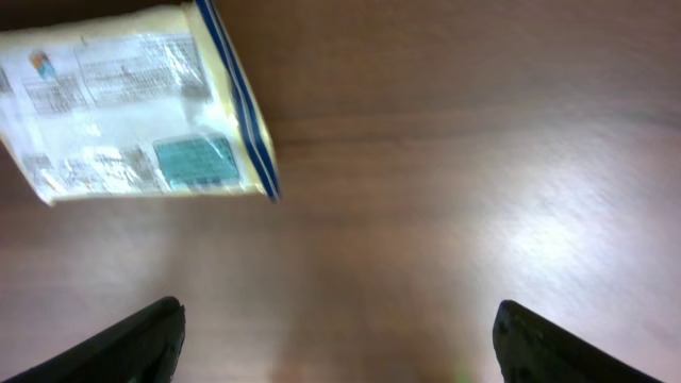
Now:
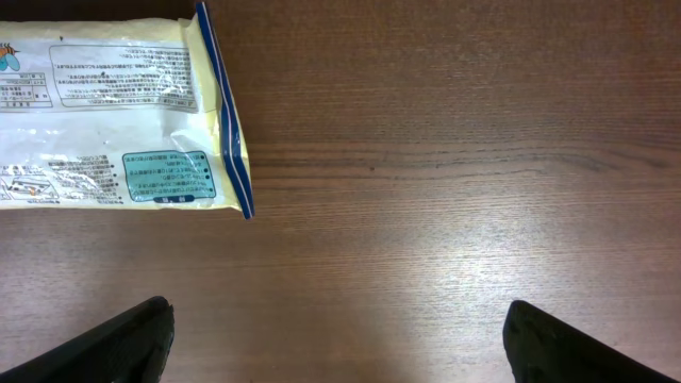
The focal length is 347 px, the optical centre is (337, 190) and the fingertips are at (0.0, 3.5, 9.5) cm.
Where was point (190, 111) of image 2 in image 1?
[205, 98]
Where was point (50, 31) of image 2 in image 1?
[72, 32]
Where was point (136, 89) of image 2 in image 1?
[156, 82]
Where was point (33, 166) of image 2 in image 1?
[83, 158]
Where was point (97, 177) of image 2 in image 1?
[134, 165]
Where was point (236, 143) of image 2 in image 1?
[255, 125]
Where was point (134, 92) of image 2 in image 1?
[154, 84]
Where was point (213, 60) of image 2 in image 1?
[219, 46]
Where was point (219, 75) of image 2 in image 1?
[227, 60]
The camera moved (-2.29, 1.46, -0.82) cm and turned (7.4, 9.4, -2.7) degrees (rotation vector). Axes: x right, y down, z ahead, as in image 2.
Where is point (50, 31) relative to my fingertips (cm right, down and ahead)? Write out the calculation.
Match in image 1: (72, 32)
Lens distortion: small
With the camera's turn undone = (72, 32) rotated by (-7.4, -9.4, 2.7) degrees = (-5, 50)
Shift in x = -5 - 50 = -55 px
Pixels from centre = -5 - 337 = -342 px
Depth = (focal length × move right - pixels from centre × move ahead) / shift = (347 × (-2.29) - (-342) × (-0.82)) / (-55) = (-794.63 - 280.44) / (-55) = -1075.07 / (-55) = 19.5 cm
Right of the camera ≈ -16.3 cm
Down from the camera ≈ -9.1 cm
From the fingertips = (right, down, depth) - fingertips = (-16.3, -9.1, 19.5) - (0.0, 3.5, 9.5) = (-16.3, -12.6, 10.0) cm
Would the fingertips close on that exact spot? no
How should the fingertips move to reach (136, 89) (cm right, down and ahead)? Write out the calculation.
Match in image 1: (156, 82)
Lens distortion: small
With the camera's turn undone = (156, 82) rotated by (-7.4, -9.4, 2.7) degrees = (89, 111)
Shift in x = 89 - 136 = -47 px
Pixels from centre = 89 - 337 = -248 px
Depth = (focal length × move right - pixels from centre × move ahead) / shift = (347 × (-2.29) - (-248) × (-0.82)) / (-47) = (-794.63 - 203.36) / (-47) = -997.99 / (-47) = 21.2 cm
Right of the camera = (x - centre x) × depth / focal length = (136 - 337) × 21.2 / 347 = -12.3 cm
Down from the camera = (y - centre y) × depth / focal length = (89 - 190) × 21.2 / 347 = -6.2 cm
From the fingertips = (right, down, depth) - fingertips = (-12.3, -6.2, 21.2) - (0.0, 3.5, 9.5) = (-12.3, -9.7, 11.7) cm
Would the fingertips close on that exact spot? no
